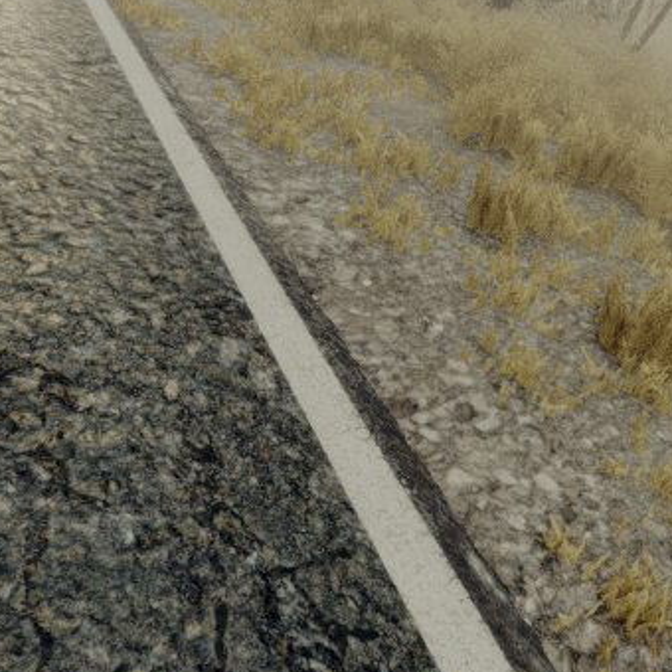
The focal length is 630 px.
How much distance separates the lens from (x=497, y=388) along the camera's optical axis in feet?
7.70

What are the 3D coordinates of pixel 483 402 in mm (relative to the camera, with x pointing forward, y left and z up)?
(2260, -534, -225)

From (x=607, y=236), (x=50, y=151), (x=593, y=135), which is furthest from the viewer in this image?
(x=593, y=135)

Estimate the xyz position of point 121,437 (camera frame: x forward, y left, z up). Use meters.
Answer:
(1.62, 0.50, -0.23)

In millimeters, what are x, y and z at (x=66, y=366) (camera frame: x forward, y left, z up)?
(1750, 692, -66)

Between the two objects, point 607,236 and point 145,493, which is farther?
point 607,236

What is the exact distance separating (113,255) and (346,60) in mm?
4255

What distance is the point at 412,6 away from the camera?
731 centimetres

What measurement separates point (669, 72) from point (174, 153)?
10.5 metres

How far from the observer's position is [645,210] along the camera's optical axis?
13.8ft

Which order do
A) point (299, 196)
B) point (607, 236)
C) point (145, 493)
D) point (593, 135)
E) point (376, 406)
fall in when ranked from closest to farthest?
point (145, 493)
point (376, 406)
point (299, 196)
point (607, 236)
point (593, 135)

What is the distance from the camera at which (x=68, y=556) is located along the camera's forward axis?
1.36 m

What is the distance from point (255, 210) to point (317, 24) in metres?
3.61

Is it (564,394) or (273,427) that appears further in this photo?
(564,394)

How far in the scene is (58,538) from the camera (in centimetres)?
139

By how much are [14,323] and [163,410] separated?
1.63ft

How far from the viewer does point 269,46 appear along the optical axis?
5.13m

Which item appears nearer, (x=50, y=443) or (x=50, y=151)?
(x=50, y=443)

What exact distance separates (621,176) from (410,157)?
6.04 feet

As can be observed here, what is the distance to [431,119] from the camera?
189 inches

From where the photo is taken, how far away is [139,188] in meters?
2.60

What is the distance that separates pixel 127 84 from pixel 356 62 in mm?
2822

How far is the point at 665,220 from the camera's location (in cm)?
426
